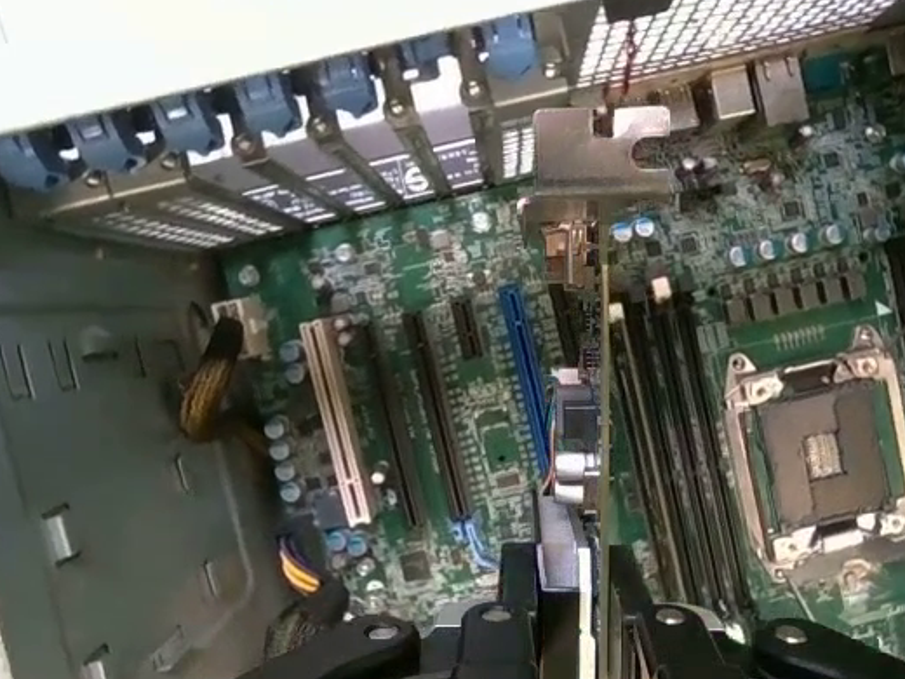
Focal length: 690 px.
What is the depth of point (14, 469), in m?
0.162
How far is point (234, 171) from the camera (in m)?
0.186
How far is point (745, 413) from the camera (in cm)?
29.0
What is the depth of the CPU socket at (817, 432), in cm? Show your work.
Actual size ≈ 8.0 cm
Opposite edges: (803, 364), (843, 549)
Size in the image = √((843 − 803)² + (549 − 364)²) = 189 px
Distance = focal length × actual size / size in the image = 690 × 8.0 / 189 = 29.2 cm
